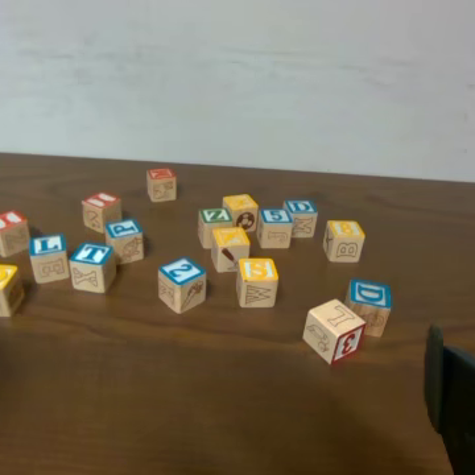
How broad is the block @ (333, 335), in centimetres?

~4.4 cm

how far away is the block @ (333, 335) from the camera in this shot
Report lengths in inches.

~11.6 in

